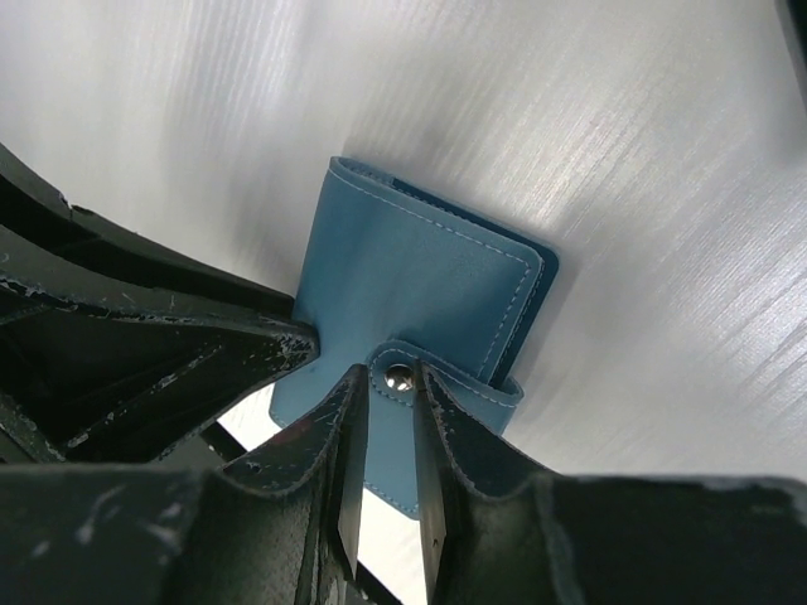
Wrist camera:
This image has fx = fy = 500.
Prompt: How far the fingers are from the metal snap stud? No need to be exact. Tell me briefly.
Response: Roughly 1 cm.

